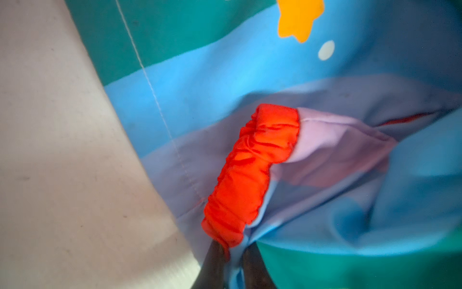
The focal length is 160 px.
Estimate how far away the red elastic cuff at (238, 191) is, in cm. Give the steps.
True size ≈ 7.0 cm
Edges: (213, 239), (284, 106)
Size in pixels = √((284 − 213)² + (239 − 106)²) = 151 px
Distance from the camera = focal length × true size ÷ size in pixels = 160 × 7.0 ÷ 151 = 7.4 cm
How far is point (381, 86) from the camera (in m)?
0.092
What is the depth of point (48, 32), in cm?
7.1
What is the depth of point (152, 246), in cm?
9.2
